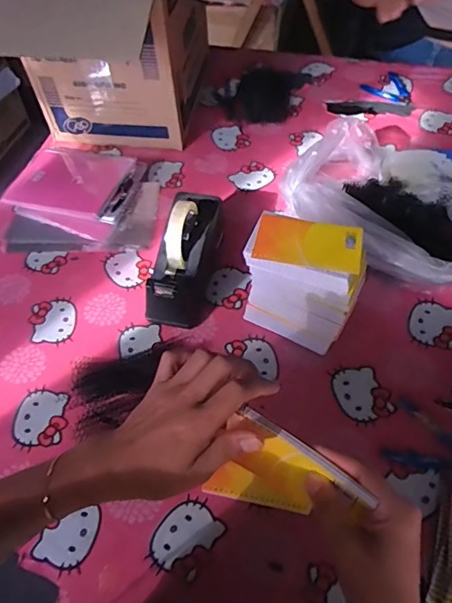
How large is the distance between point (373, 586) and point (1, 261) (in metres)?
0.748

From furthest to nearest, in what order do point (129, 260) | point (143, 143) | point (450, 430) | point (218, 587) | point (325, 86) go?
1. point (325, 86)
2. point (143, 143)
3. point (129, 260)
4. point (450, 430)
5. point (218, 587)

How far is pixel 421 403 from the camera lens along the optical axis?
640 millimetres

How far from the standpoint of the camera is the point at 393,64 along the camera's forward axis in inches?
45.55

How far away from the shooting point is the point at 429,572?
52.9 centimetres

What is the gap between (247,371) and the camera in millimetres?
395

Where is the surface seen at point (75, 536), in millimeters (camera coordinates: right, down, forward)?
(-179, 281, 571)

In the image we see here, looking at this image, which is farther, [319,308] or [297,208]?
[297,208]

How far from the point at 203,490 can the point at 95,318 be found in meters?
0.319

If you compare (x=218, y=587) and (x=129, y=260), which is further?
(x=129, y=260)

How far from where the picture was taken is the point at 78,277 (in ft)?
2.624

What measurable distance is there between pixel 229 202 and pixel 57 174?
0.360m

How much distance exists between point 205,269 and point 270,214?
19.0cm

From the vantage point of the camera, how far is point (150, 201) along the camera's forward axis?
0.917 metres

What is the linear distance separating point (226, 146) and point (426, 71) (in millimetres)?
536

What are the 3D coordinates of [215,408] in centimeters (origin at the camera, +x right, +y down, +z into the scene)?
(-0.8, 8.1, 36.1)

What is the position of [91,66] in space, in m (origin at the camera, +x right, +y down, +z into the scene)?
(-0.247, -0.432, 0.881)

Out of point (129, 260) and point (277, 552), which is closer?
point (277, 552)

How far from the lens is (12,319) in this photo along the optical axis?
0.754 m

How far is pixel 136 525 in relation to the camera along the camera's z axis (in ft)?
1.879

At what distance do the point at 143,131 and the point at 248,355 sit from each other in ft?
1.773

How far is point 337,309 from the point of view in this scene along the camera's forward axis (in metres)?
0.602

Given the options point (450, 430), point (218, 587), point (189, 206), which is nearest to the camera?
point (218, 587)
